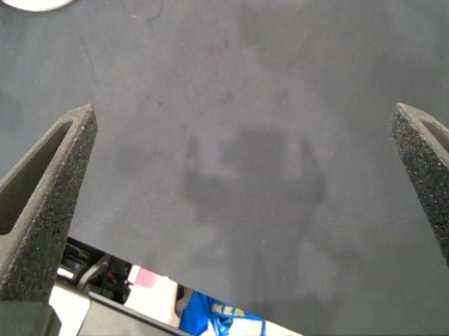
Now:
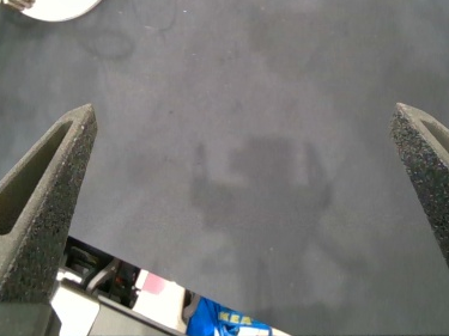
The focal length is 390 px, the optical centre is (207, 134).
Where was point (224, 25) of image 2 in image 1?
[213, 14]
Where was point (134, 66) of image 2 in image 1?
[121, 57]
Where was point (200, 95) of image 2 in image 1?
[189, 85]
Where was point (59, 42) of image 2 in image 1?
[43, 32]
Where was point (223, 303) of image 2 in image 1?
[216, 296]
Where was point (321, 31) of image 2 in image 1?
[312, 19]
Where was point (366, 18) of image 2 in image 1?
[358, 5]
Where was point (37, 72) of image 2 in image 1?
[21, 64]
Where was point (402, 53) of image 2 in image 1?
[395, 40]
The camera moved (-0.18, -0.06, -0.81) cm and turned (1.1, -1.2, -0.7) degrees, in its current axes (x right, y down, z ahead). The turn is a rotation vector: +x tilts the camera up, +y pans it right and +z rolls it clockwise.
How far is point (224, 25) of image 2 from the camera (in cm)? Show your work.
In image 1: (213, 14)
Lens distortion: small
Corrected for the turn = (213, 14) rotated by (-1.1, 1.2, 0.7) degrees = (223, 22)
Shift in y = 22 − 25 = -3 px, too small to triangulate
Depth ≈ 37.7 cm
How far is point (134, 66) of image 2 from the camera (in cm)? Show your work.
In image 1: (121, 57)
Lens distortion: small
Corrected for the turn = (121, 57) rotated by (-1.1, 1.2, 0.7) degrees = (131, 64)
Shift in x = 131 − 134 = -3 px, too small to triangulate
Depth ≈ 39.0 cm
